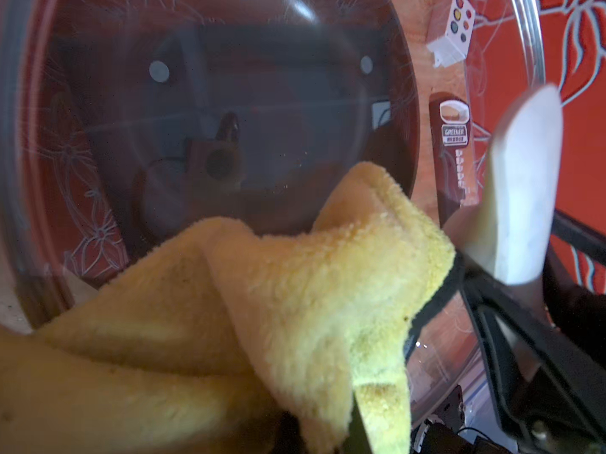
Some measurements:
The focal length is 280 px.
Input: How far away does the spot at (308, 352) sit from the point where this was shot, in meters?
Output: 0.073 m
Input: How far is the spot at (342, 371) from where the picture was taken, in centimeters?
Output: 7.3 cm
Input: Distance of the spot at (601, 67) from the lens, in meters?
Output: 0.391 m
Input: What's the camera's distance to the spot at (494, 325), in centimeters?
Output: 12.8 cm
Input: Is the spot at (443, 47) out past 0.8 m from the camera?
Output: no
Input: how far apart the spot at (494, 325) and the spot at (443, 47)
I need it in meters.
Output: 0.424 m
